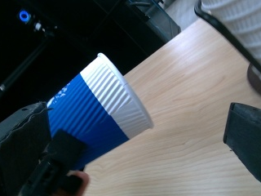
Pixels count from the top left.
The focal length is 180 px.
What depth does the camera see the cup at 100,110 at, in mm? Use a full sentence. The depth of the cup at 100,110 is 124 mm.
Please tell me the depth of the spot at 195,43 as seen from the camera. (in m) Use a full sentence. From the viewpoint of this photo, the spot at 195,43 is 0.402 m away.
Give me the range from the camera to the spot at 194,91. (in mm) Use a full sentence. The distance from the camera to the spot at 194,91 is 311 mm.
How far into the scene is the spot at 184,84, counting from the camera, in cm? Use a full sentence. Relative to the camera, the spot at 184,84 sits at a depth of 34.6 cm.
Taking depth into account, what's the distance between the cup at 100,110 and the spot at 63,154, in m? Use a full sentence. In the real scene, the cup at 100,110 and the spot at 63,154 are separated by 0.042 m, point to point.
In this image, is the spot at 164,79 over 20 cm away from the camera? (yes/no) yes
